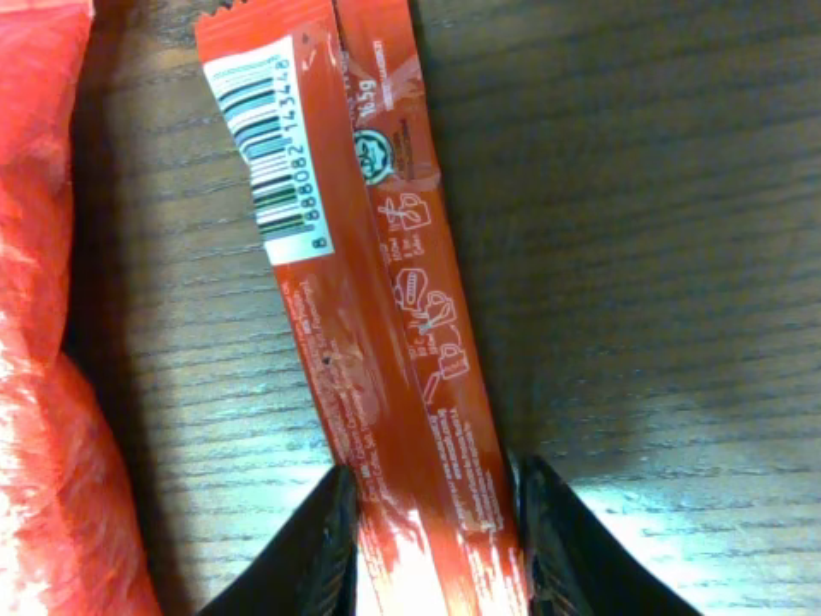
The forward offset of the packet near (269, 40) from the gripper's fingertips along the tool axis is 20 millimeters.
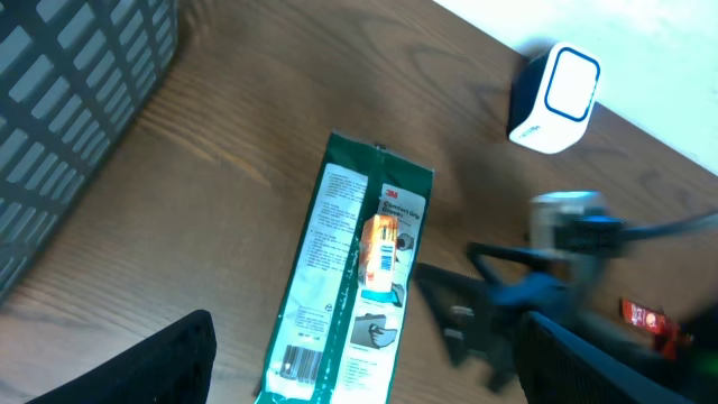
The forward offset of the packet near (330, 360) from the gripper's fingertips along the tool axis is 188 millimeters.
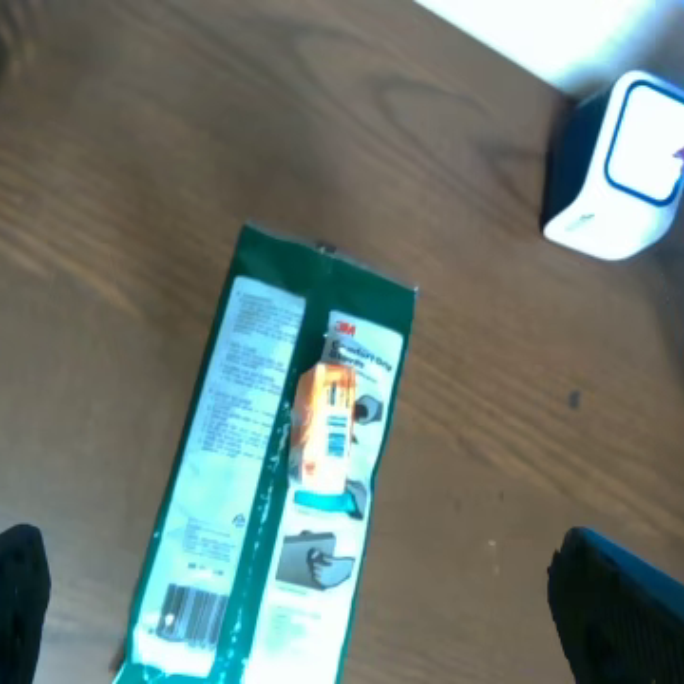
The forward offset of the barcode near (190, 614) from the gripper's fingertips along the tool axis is 179 millimeters.
